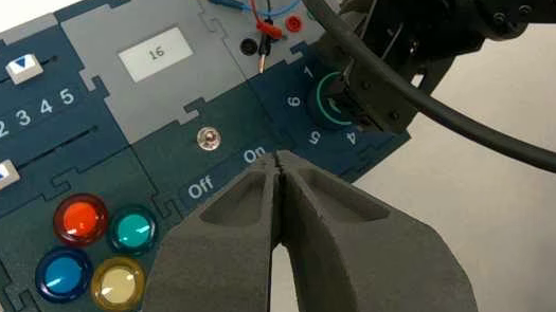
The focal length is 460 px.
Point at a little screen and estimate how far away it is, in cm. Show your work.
Position in the image: (155, 54)
Opposite edges: (126, 68), (185, 39)
Size in the image = √((185 - 126)² + (68 - 39)²) = 66 px
True size ≈ 4.9 cm
Depth = focal length × true size / size in the image = 460 × 4.9 / 66 = 34.2 cm
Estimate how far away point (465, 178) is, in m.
0.483
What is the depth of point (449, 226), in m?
0.461
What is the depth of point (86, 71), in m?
0.320
